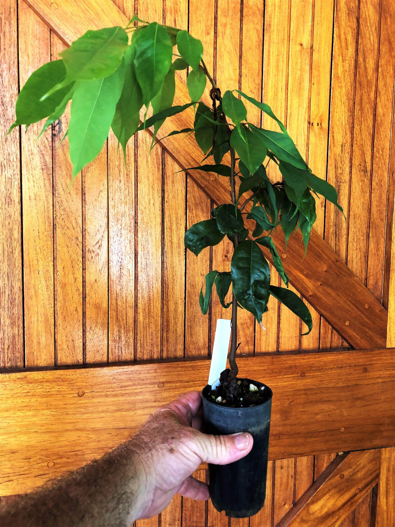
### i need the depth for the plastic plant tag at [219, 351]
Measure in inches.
27.9

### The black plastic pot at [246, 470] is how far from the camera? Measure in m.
0.693

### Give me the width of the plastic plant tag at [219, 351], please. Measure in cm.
1.8

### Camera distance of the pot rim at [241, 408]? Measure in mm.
665

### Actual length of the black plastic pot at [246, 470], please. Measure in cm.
16.4

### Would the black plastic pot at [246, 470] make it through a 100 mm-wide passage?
Yes.

